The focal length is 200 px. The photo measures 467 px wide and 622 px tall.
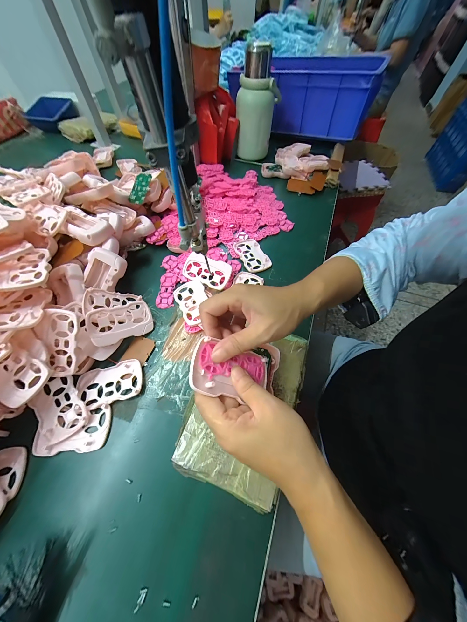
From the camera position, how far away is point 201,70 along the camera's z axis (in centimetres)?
42.8

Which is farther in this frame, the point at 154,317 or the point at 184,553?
the point at 154,317

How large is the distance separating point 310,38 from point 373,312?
1.838 meters

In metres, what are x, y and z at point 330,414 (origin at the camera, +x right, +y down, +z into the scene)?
(0.169, 0.181, 0.353)

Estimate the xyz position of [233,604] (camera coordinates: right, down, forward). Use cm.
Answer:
(0.0, 27.5, 19.0)

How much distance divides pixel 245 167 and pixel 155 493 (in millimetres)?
794

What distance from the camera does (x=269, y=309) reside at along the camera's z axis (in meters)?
0.195

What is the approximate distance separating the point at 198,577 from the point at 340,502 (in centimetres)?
18.3

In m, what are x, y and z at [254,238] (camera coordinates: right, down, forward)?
(0.048, -0.163, 0.456)

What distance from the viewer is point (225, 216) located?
469 millimetres

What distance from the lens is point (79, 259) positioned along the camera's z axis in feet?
1.071

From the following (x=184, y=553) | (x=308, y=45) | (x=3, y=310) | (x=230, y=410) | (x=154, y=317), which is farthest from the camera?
(x=308, y=45)

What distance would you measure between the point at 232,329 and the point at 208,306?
0.048 meters

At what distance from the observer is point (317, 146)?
0.657 metres

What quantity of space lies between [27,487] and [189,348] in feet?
0.783

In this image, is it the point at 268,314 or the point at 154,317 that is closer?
the point at 268,314

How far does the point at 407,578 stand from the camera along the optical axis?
0.147m

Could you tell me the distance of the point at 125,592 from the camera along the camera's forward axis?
0.640 feet

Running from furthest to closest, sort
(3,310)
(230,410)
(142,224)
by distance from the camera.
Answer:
1. (142,224)
2. (3,310)
3. (230,410)

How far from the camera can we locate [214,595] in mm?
196

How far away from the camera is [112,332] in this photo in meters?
0.299

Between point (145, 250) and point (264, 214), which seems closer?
point (145, 250)

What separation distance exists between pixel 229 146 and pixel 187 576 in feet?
2.776
